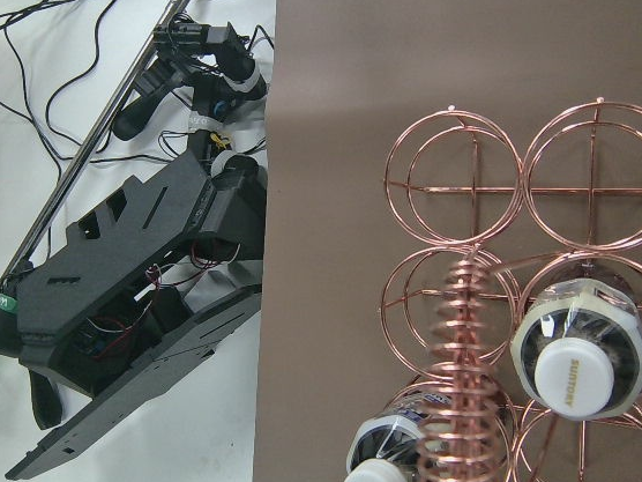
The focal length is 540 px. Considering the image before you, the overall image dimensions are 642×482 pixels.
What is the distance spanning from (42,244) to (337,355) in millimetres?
490

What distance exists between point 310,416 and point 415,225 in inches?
8.03

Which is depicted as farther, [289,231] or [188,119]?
[188,119]

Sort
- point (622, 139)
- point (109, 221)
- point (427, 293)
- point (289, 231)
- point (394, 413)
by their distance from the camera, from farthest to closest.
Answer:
point (109, 221) > point (289, 231) > point (427, 293) > point (622, 139) > point (394, 413)

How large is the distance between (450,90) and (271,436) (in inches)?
14.16

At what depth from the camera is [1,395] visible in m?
0.820

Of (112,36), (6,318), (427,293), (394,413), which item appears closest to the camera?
(394,413)

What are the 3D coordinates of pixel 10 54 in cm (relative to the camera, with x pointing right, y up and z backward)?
(-46.9, 28.2, -81.1)

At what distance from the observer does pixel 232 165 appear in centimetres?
61.9

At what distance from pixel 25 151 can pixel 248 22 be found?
40.3 centimetres

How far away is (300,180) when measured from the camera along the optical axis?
0.508 m

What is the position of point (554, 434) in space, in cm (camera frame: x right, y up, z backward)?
(18.4, -15.2, -42.3)

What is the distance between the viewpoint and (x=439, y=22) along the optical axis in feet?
1.497

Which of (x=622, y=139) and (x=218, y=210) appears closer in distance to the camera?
(x=622, y=139)

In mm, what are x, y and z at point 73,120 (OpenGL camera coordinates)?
(-351, 170, -762)

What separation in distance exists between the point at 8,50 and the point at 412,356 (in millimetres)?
760

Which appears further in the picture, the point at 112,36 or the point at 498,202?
the point at 112,36

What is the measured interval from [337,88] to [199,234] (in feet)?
0.617

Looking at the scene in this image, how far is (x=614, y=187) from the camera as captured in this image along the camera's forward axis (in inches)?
15.92

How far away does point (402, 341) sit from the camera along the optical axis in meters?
0.471

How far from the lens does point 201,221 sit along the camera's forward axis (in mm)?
511

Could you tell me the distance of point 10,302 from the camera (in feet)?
2.205

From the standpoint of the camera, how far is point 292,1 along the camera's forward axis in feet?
1.676
